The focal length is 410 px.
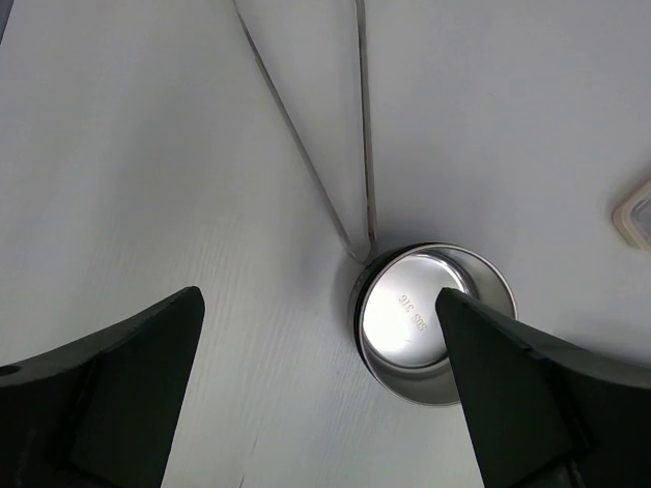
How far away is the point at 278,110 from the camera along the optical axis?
1.123ft

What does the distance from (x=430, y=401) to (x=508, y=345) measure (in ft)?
0.698

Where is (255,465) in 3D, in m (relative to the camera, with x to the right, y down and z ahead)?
(-0.059, 0.187, 0.335)

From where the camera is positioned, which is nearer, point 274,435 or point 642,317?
point 274,435

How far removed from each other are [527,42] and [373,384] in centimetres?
33.6

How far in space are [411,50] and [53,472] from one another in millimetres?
374

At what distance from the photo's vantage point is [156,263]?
0.331 meters

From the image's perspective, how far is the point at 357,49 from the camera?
35.0cm

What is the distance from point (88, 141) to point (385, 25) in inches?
10.58

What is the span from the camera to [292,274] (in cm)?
34.1

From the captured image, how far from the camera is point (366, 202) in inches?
13.68

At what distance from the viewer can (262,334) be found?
33.8cm

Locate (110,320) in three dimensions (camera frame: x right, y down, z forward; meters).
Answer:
(-0.175, 0.063, 0.327)

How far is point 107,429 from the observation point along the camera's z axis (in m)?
0.086

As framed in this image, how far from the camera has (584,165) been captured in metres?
0.367

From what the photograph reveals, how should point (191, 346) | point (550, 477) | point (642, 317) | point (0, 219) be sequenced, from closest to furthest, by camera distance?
point (550, 477) → point (191, 346) → point (0, 219) → point (642, 317)

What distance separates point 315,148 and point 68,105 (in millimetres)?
203

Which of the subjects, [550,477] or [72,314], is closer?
[550,477]

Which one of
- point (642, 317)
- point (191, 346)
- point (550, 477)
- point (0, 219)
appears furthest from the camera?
point (642, 317)

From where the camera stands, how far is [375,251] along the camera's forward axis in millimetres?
347

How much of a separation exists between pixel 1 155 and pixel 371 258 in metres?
0.311

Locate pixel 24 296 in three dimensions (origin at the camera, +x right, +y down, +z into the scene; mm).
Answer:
(-241, 42, 321)
